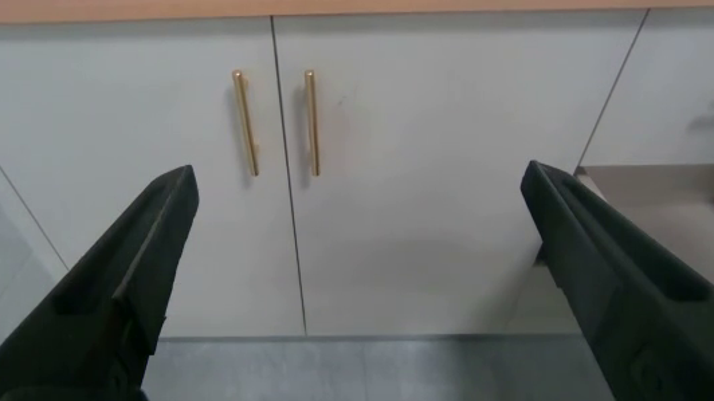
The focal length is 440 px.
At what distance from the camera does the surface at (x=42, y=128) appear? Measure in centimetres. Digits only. 50.4
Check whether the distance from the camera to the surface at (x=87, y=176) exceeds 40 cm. Yes
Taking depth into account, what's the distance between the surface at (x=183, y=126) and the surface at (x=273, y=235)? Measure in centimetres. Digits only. 21.9
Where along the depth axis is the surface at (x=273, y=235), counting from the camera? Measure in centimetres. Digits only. 66.4
